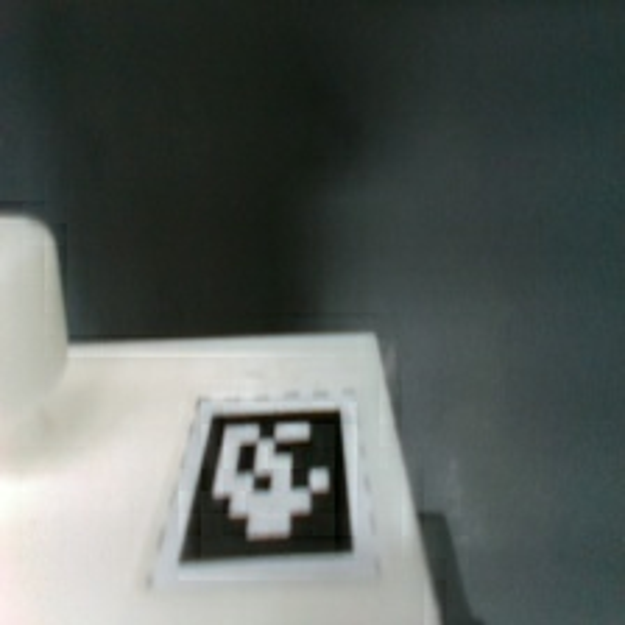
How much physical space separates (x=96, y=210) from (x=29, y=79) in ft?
0.079

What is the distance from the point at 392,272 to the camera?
0.408 ft

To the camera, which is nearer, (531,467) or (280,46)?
(280,46)

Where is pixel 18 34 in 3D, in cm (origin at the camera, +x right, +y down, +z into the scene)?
(-7.6, -3.9, 11.2)

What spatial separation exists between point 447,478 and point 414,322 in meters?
0.033

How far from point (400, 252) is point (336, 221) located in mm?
19

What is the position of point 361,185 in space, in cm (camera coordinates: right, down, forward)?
(1.2, -1.9, 11.9)

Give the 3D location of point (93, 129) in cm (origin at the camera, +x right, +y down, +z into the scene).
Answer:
(-5.9, -2.6, 11.6)

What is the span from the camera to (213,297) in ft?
0.415

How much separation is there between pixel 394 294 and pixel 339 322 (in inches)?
0.65

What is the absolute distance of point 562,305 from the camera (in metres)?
0.126

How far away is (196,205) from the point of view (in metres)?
0.121

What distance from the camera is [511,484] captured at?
0.139 meters

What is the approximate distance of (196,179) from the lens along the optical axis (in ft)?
0.391

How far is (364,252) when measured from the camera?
4.85 inches

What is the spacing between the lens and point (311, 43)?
0.111 m

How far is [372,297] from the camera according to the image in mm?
126

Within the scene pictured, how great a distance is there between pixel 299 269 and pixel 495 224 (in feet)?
0.178

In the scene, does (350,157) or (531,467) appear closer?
(350,157)
